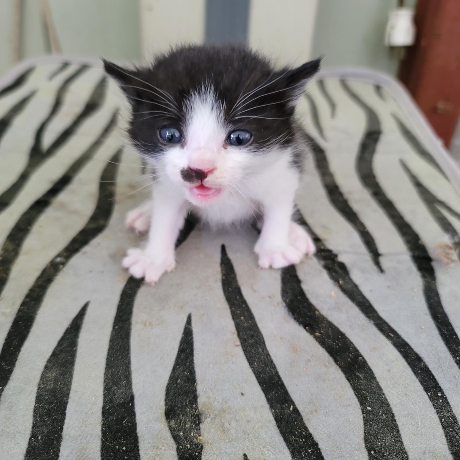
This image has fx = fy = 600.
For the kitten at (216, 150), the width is 6.7 centimeters.
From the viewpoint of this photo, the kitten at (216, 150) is 23.1 centimeters away.
